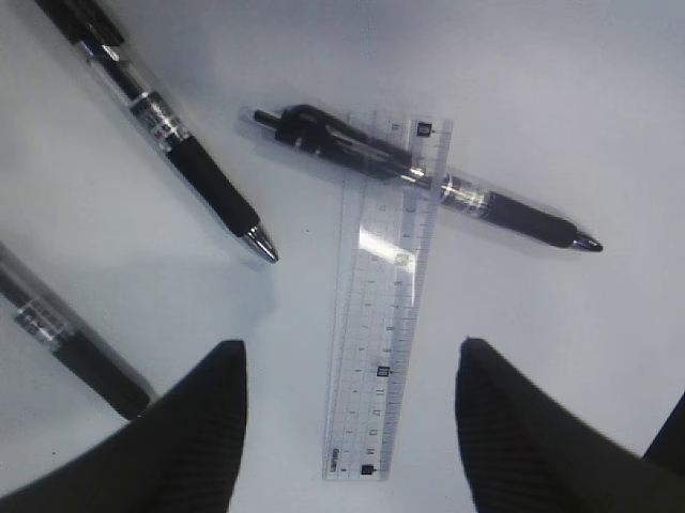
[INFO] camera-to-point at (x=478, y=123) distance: 202 mm.
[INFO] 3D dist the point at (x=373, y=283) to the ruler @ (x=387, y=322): 18 mm.
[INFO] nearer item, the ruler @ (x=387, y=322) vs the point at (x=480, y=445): The point at (x=480, y=445).
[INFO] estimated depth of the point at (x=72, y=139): 183 mm.
